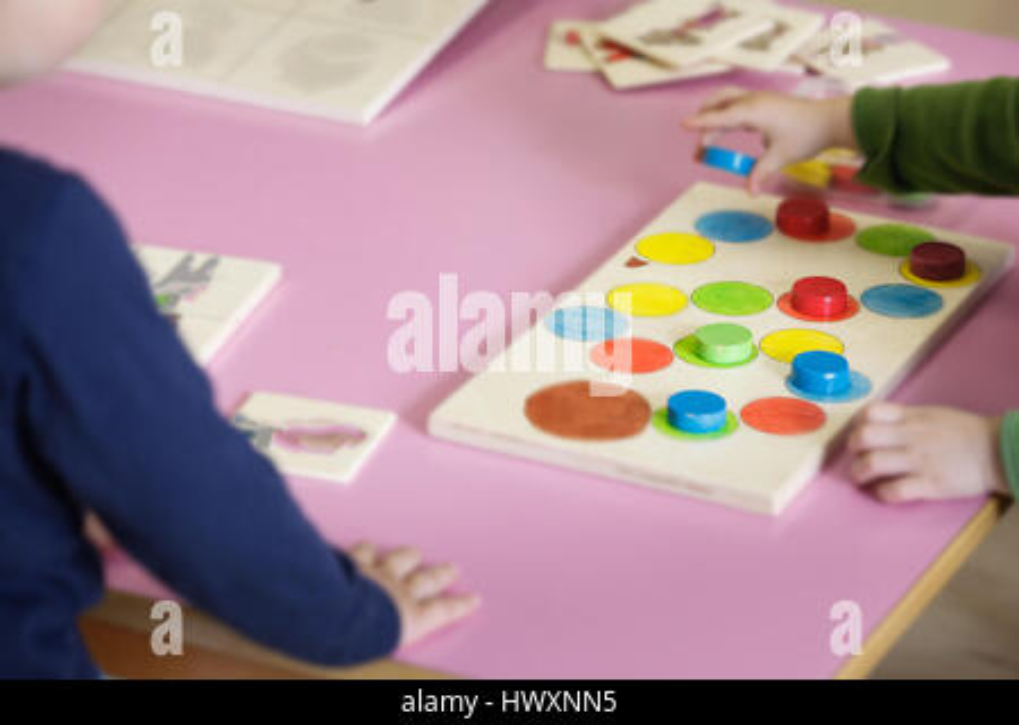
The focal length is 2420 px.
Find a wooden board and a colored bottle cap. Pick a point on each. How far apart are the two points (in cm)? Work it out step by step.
Wooden board: pixel (759, 379), depth ≈ 128.7 cm
Colored bottle cap: pixel (698, 411), depth ≈ 124.5 cm
Difference in the image plane ≈ 3.9 cm
Depth difference = 128.7 − 124.5 = 4.2 cm
Straight-line distance = √(difference in the image plane² + depth difference²) = √(3.9² + 4.2²) = 5.7 cm
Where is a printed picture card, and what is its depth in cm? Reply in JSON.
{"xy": [313, 433], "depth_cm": 127.9}
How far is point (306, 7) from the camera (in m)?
1.731
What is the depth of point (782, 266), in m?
1.392
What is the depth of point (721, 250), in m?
1.410
